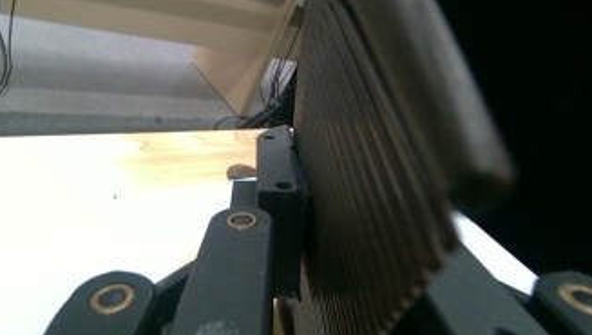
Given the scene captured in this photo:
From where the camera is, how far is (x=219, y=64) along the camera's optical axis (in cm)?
198.0

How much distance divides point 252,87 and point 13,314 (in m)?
1.73

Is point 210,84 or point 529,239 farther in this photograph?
point 210,84

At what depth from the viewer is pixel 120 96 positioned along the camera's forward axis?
63.16 inches

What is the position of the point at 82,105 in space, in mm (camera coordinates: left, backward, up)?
(832, -1447, 239)

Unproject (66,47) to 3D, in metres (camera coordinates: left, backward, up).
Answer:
(1.082, -1.731, 0.563)

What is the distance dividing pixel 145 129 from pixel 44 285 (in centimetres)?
139.6

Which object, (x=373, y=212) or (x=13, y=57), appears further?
(x=13, y=57)

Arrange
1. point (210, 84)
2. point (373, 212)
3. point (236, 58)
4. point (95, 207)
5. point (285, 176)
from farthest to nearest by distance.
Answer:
point (210, 84), point (236, 58), point (95, 207), point (285, 176), point (373, 212)

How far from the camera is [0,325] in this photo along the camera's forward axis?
18.0 centimetres

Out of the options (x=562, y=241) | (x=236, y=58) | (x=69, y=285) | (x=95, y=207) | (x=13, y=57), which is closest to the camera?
(x=69, y=285)

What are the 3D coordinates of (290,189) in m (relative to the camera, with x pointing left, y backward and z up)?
(0.002, -0.097, -0.005)

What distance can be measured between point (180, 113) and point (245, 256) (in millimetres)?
1745

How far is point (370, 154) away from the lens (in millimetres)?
65

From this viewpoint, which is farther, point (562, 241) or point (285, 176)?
point (562, 241)

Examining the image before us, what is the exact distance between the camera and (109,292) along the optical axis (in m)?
0.06

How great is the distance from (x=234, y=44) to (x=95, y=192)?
1504 mm

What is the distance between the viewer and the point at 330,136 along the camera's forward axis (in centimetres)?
8.5

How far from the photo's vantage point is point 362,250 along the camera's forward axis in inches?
2.68

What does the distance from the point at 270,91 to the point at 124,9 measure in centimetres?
79.2

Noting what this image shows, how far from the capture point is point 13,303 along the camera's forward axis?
0.19 metres

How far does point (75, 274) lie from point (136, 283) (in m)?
0.19

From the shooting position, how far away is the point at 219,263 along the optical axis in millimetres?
65
